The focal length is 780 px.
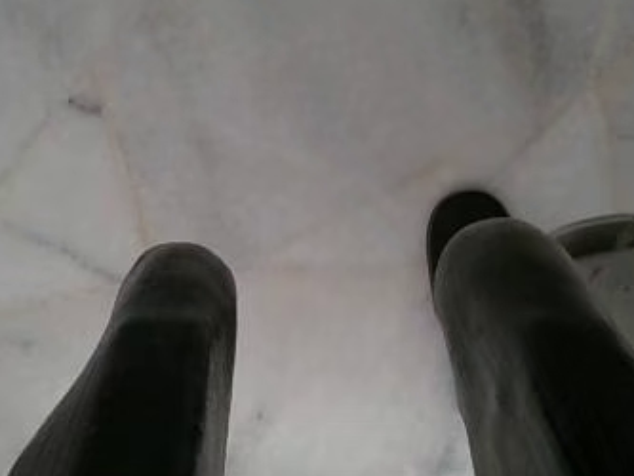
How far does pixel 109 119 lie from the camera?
2.091 feet

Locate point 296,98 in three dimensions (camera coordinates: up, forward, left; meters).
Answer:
(0.111, 0.617, 0.017)

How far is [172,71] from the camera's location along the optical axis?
62.7 centimetres

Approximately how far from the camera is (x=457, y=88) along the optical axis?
1.976 ft

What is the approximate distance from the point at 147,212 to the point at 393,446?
27.9 cm

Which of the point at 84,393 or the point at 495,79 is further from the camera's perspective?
the point at 495,79

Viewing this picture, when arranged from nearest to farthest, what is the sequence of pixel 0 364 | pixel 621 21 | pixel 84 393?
1. pixel 84 393
2. pixel 621 21
3. pixel 0 364

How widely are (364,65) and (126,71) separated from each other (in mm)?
194

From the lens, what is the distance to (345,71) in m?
0.610

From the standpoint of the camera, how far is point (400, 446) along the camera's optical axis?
0.635 meters

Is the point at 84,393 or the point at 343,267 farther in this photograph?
the point at 343,267

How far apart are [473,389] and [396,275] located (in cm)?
53.2

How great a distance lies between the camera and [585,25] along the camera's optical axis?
58.9 cm

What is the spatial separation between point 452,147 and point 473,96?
0.138 ft

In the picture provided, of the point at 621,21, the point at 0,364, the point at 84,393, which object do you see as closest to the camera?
the point at 84,393

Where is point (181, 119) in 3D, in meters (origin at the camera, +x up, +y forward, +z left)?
(0.097, 0.630, 0.110)

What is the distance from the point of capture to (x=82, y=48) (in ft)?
2.078

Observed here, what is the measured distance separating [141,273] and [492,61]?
545 mm

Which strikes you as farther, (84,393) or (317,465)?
(317,465)

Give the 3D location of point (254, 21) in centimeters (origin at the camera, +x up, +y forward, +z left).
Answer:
(17.2, 61.5, 5.0)

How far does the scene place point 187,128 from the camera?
63.0 cm

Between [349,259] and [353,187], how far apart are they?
2.28 inches

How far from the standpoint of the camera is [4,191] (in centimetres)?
65.7
